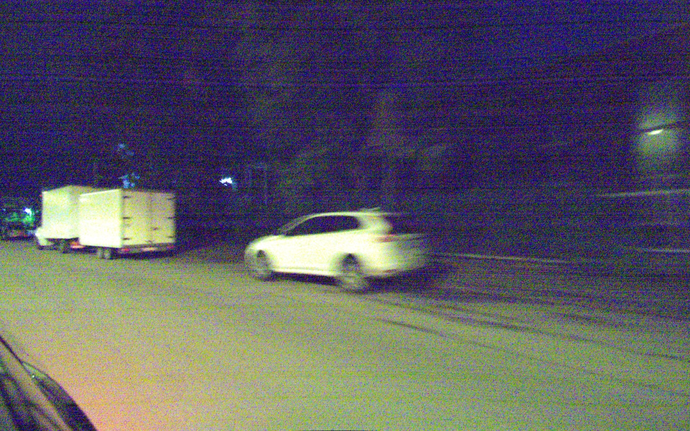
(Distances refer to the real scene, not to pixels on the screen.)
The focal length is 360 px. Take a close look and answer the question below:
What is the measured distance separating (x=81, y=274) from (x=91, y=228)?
571cm

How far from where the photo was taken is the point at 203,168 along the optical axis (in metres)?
19.0

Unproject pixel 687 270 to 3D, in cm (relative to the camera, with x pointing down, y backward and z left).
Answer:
(110, -722, -700)

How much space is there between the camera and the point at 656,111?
12.6 m

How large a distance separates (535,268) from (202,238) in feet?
62.4

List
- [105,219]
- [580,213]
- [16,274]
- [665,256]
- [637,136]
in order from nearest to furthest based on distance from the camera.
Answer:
[665,256] < [580,213] < [16,274] < [637,136] < [105,219]

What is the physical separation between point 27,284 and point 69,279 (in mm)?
864

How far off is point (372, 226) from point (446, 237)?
468 cm

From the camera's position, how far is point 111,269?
11769mm

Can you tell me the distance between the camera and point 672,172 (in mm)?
12180

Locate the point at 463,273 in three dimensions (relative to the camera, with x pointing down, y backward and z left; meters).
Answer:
(1.37, -8.52, -2.94)

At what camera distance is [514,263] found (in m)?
9.67

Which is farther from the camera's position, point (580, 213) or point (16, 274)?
point (16, 274)

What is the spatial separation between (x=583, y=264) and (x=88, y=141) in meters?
28.1

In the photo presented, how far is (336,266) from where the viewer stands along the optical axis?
292 inches

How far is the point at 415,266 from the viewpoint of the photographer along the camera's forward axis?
23.8ft

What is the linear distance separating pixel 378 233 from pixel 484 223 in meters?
4.57

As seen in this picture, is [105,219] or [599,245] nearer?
[599,245]

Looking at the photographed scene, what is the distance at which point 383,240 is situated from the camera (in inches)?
268

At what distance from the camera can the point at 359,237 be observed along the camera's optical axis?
710 centimetres

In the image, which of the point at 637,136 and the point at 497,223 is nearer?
the point at 497,223

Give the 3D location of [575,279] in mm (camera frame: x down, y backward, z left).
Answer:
(1313, -7468, -4913)

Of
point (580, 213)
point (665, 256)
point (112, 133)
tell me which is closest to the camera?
point (665, 256)
